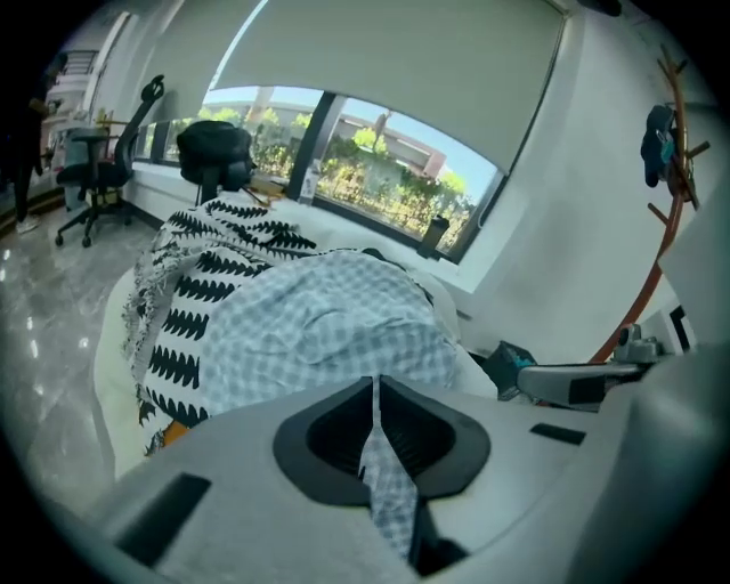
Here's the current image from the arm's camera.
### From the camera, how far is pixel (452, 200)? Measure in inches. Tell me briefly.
From the viewpoint of this photo, pixel (452, 200) is 29.9 inches away.

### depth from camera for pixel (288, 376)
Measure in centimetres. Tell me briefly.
From the lens, pixel (288, 376) is about 17.2 centimetres away.

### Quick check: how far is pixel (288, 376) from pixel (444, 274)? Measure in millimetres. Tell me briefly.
The direct distance between pixel (288, 376) and pixel (444, 274) works out to 679 millimetres.

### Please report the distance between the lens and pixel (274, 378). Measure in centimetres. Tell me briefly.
Pixel (274, 378) has a depth from the camera of 16.8 centimetres.

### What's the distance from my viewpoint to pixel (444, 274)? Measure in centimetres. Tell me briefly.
Pixel (444, 274) sits 69.2 centimetres from the camera.

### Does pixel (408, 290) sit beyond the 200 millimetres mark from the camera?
Yes.

